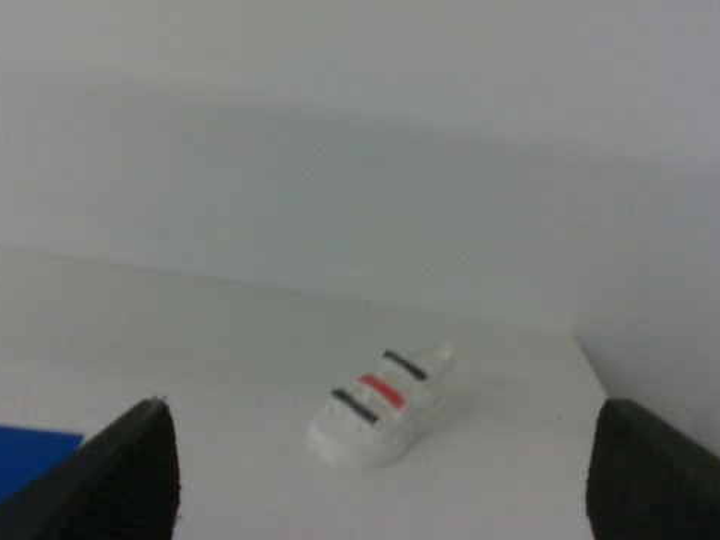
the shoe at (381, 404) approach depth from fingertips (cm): 28.1
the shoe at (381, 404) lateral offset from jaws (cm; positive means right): 1.5
